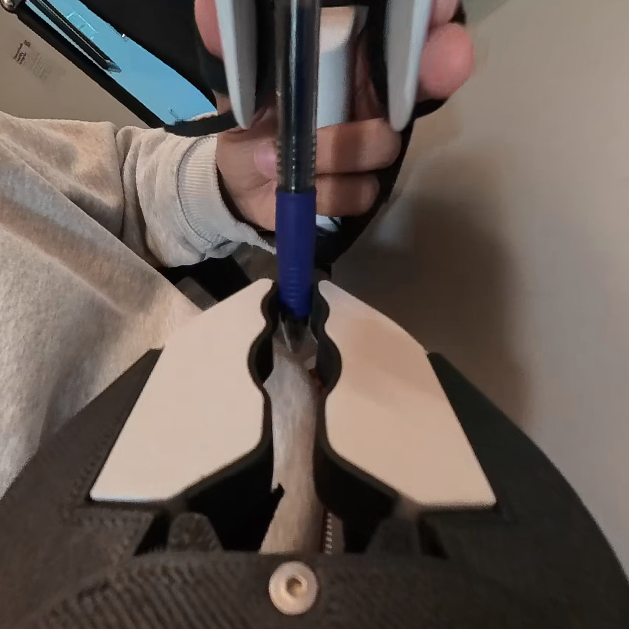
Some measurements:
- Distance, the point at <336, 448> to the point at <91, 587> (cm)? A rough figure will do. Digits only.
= 4
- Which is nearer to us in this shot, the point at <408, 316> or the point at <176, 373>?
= point at <176, 373>
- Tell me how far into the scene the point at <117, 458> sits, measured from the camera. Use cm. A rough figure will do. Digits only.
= 7
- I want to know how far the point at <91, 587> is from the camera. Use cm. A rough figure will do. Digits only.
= 5
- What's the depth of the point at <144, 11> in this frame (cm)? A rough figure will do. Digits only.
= 94
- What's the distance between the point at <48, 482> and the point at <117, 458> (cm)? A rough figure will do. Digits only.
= 1
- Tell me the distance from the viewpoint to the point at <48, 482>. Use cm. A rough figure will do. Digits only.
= 6
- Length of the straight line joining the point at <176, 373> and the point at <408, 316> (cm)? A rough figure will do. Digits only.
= 13
